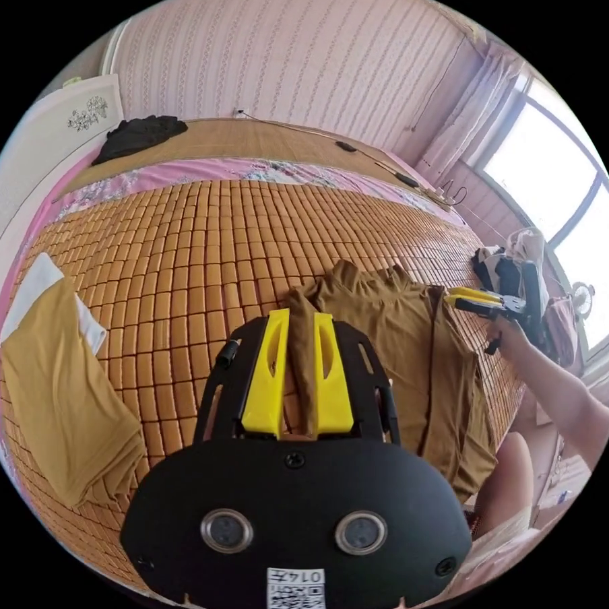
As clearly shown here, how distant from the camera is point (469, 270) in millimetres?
581

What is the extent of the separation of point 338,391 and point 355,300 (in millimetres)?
273

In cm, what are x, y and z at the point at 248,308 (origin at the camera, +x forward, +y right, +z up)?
(26.5, -8.0, -0.5)

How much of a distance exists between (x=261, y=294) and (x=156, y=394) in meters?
0.20

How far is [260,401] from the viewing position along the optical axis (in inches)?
2.61

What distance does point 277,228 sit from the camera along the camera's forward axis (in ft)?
1.20

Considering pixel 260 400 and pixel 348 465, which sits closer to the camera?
pixel 348 465

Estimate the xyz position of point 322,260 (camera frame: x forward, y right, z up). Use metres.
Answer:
(0.353, 0.034, 0.084)

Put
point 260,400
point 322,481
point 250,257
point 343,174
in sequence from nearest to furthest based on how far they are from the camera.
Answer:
point 322,481
point 260,400
point 250,257
point 343,174

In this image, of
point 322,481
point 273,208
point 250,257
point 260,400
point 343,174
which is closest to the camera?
point 322,481

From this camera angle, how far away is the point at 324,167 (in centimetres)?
62.0

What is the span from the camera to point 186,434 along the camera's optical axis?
0.16 metres

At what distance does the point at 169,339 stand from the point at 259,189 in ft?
1.34

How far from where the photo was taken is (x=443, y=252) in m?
0.56

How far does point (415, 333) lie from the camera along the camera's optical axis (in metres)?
0.34

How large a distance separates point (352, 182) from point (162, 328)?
729mm

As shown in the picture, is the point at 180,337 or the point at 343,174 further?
the point at 343,174

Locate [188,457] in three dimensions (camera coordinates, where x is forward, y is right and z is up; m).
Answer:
(0.040, -0.036, -0.047)

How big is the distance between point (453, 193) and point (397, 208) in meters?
1.38

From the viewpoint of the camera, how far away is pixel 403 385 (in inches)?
10.72

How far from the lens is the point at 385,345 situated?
302 mm

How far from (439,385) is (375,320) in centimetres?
17.9

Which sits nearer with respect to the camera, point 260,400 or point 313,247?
point 260,400
